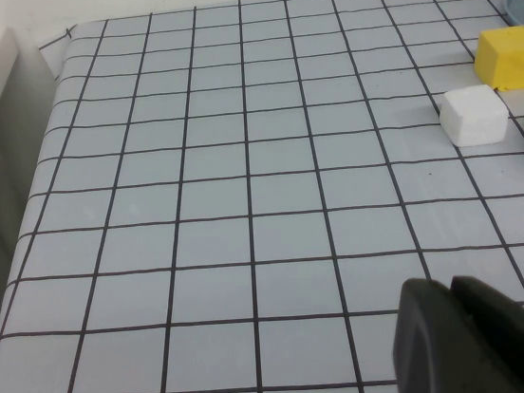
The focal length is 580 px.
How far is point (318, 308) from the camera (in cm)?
31.2
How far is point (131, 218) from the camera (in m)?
0.38
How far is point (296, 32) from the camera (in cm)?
55.7
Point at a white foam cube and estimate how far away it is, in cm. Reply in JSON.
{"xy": [474, 115], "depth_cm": 38.2}
